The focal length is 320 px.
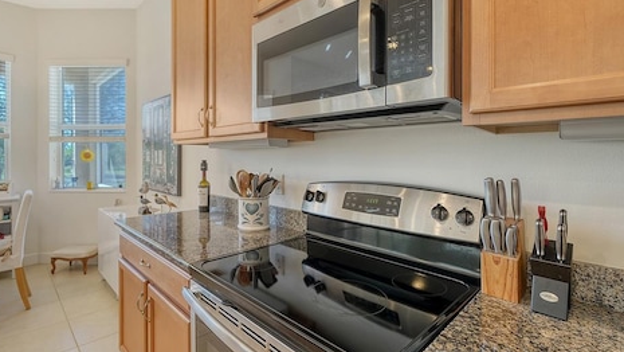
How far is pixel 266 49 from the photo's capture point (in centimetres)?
121

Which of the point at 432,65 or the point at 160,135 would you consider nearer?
the point at 432,65

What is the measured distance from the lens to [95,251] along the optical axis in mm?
3424

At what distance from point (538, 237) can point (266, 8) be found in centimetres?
117

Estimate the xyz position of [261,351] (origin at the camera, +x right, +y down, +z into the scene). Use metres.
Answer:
(-0.13, 0.43, 0.80)

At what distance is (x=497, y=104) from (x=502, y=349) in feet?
1.64

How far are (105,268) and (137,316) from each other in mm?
1674

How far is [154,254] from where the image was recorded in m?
1.38

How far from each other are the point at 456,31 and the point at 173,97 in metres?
1.70

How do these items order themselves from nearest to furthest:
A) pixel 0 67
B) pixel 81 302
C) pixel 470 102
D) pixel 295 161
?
pixel 470 102 → pixel 295 161 → pixel 81 302 → pixel 0 67

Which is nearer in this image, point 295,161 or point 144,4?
point 295,161

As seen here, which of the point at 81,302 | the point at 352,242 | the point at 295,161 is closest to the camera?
the point at 352,242

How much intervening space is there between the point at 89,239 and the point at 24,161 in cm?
112

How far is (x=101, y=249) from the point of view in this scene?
3.04m

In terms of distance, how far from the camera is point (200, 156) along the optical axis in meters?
2.39

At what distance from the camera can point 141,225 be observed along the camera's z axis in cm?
169

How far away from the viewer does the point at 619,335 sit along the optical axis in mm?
699

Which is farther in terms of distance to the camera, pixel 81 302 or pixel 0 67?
pixel 0 67

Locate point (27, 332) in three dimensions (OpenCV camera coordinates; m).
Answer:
(-2.03, 1.11, 2.27)

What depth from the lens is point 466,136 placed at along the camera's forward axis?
104 cm

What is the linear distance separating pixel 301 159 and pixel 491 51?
39.8 inches

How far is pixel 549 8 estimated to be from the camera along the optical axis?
2.11 ft

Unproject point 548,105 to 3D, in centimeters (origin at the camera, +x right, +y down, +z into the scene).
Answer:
(48, -15, 66)
